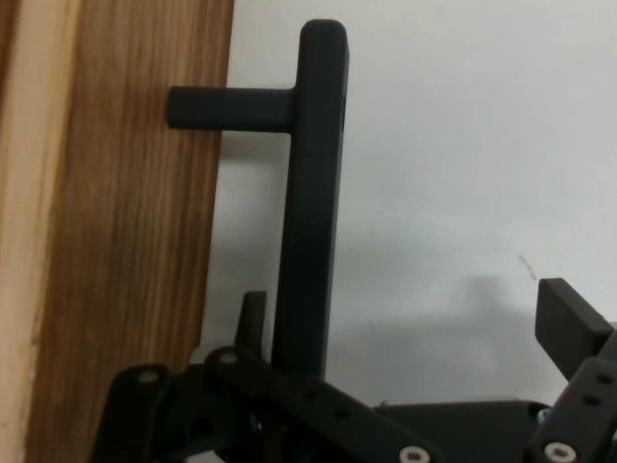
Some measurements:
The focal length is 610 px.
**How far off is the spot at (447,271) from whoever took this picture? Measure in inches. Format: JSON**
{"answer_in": 8.8}

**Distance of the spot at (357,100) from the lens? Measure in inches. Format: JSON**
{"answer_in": 9.5}

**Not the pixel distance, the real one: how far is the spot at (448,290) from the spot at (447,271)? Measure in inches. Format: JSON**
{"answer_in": 0.3}

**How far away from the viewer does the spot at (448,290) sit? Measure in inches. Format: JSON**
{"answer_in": 8.8}

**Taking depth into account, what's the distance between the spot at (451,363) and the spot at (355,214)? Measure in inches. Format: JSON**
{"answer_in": 2.5}

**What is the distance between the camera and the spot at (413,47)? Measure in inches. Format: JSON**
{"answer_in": 9.4}

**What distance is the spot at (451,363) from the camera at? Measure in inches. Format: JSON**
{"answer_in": 8.6}

